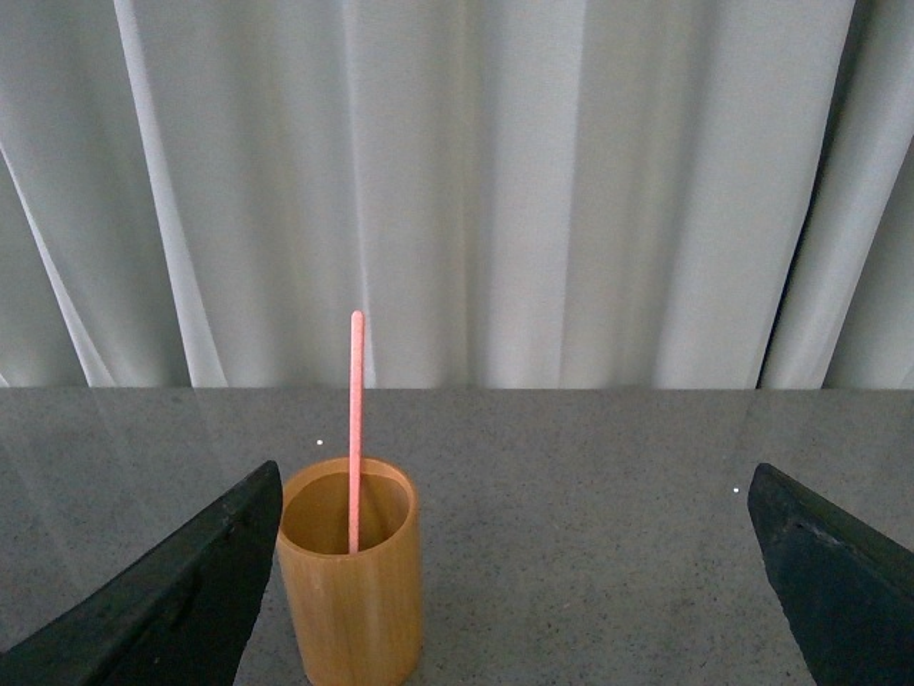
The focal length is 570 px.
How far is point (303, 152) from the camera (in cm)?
56.6
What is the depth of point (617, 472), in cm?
53.1
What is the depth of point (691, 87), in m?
0.52
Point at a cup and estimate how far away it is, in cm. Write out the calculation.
Pixel: (353, 603)
Opposite edges: (282, 573), (421, 570)
Apparent span = √((421 − 282)² + (573 − 570)²) = 139 px
Physical span ≈ 7.7 cm
Distance from the camera = focal length × physical span / apparent span = 570 × 7.7 / 139 = 31.6 cm
